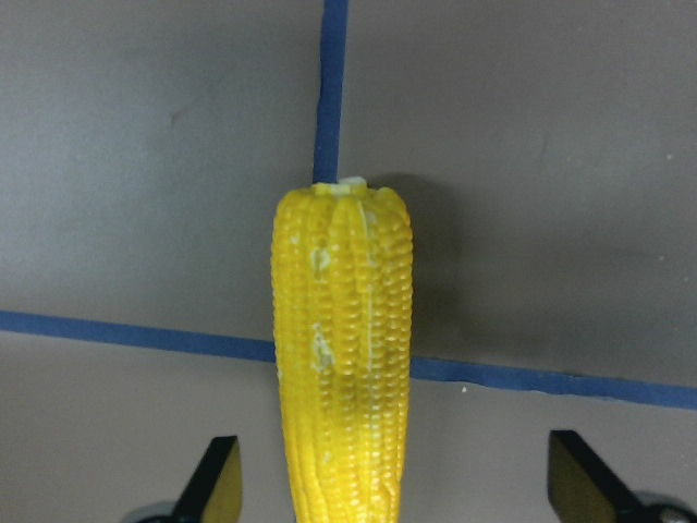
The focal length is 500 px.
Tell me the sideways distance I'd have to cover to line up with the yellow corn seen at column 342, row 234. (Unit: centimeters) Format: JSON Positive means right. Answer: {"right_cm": -1.5}
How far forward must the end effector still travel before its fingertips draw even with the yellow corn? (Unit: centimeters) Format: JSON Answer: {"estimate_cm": 1.1}
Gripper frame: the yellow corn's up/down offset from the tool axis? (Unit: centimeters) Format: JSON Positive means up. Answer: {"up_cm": 6.6}
